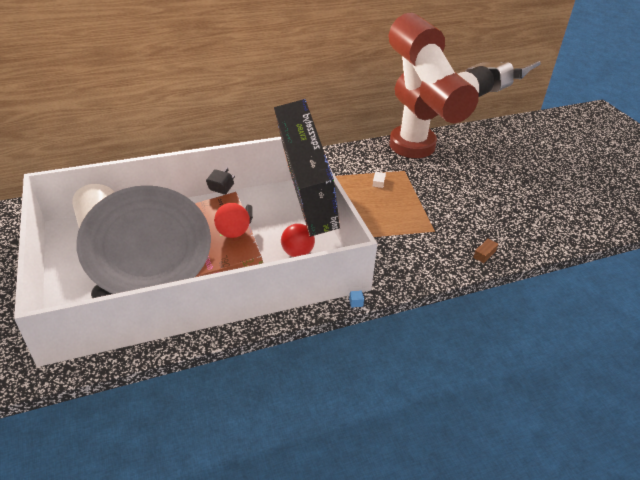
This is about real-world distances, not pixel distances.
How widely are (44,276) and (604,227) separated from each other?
46.51 inches

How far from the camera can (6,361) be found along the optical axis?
3.154 ft

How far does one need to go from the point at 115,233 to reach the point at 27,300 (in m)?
0.191

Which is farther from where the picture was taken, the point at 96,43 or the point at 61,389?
the point at 96,43

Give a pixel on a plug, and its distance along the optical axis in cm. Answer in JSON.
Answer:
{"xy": [220, 181], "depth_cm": 117.2}

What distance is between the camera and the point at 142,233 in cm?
107.0

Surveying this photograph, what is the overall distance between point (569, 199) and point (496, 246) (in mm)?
297

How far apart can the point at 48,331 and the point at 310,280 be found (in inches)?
17.23

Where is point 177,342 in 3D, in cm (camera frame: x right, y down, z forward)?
(-24.8, 17.8, 100.4)

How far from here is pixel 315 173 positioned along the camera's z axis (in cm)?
101.2

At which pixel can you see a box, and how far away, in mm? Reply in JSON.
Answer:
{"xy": [308, 167], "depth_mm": 1020}

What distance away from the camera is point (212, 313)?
39.82 inches

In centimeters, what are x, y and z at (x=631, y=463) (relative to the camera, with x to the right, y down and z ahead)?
(86.8, 62.3, 160.9)

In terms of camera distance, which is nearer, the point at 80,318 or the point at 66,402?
the point at 80,318

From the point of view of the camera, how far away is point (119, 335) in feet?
3.187

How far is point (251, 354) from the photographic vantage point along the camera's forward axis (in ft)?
6.059

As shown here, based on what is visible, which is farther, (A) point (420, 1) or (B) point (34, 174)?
(A) point (420, 1)

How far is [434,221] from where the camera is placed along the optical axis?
1.283 metres

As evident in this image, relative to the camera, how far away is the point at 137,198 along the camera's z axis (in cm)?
109.3
